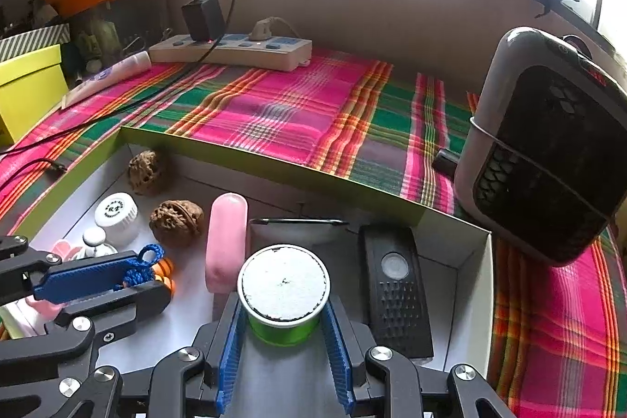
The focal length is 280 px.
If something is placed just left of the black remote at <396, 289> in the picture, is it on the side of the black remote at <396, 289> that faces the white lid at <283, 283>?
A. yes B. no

A

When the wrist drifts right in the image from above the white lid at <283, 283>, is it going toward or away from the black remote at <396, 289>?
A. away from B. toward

B

